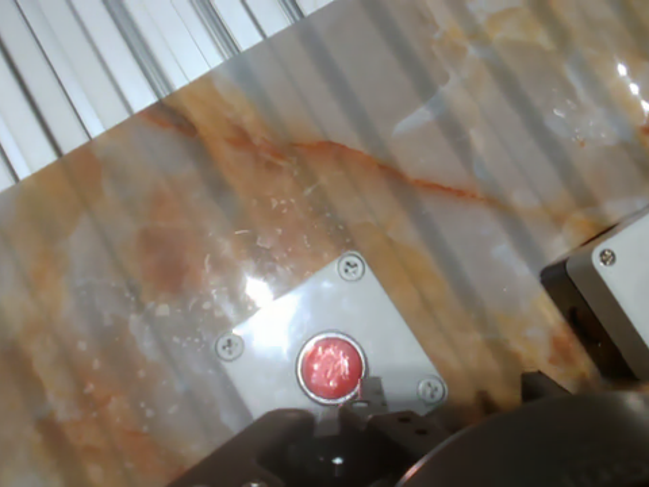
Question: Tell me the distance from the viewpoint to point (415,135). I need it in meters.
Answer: approx. 0.359 m

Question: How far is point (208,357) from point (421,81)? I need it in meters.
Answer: approx. 0.202 m

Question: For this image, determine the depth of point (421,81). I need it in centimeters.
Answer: approx. 36.6 cm

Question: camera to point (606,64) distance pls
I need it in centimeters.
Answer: approx. 37.0 cm

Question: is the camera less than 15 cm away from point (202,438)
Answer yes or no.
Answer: no

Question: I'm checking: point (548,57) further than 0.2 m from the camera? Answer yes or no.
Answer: yes

